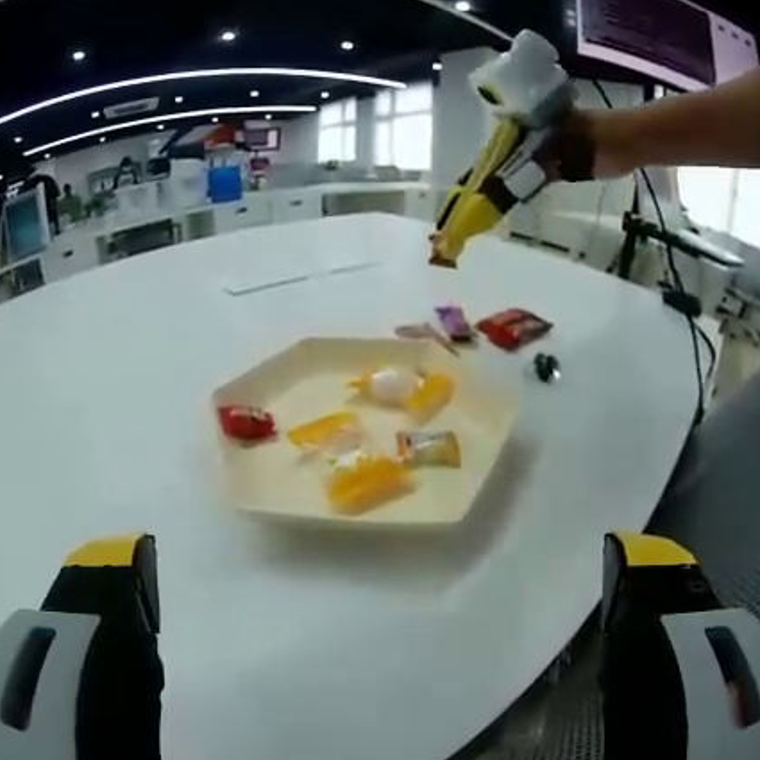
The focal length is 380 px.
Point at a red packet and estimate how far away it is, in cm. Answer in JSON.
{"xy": [249, 424], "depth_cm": 26.0}
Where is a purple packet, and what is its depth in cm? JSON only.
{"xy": [451, 324], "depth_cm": 43.0}
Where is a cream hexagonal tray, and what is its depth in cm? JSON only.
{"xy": [294, 376], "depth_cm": 32.5}
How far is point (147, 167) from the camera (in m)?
4.61
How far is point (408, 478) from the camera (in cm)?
23.5
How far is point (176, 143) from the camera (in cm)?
484.3
